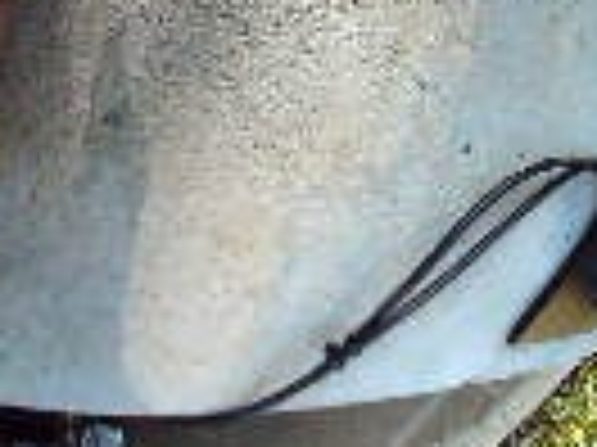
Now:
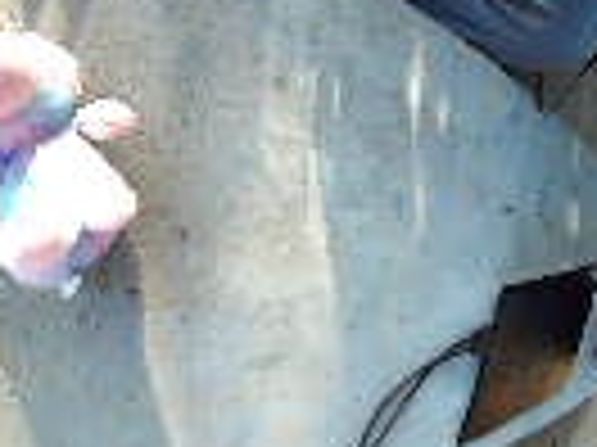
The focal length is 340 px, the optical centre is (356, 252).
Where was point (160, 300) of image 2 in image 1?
out of view
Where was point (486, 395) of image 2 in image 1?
[579, 280]
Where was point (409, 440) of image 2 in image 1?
[476, 304]
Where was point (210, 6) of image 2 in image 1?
out of view
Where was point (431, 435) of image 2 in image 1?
[498, 313]
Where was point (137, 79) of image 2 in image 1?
out of view
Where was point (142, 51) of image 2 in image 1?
out of view
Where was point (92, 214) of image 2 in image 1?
out of view
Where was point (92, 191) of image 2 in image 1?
out of view
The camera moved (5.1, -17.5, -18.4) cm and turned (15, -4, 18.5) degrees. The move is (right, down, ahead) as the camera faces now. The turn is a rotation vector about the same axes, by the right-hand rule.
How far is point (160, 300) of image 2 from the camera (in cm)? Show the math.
Same point in image 1: out of view, so can't triangulate
Depth by eye ≈ 22.0 cm
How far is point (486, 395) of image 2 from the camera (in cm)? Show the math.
Same point in image 1: (579, 280)
Lens distortion: too large to triangulate
Depth by eye ≈ 44.1 cm
